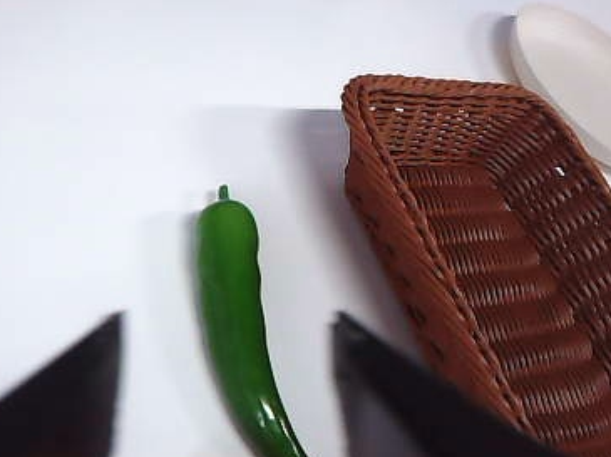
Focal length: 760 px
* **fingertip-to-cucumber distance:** 22.3 cm
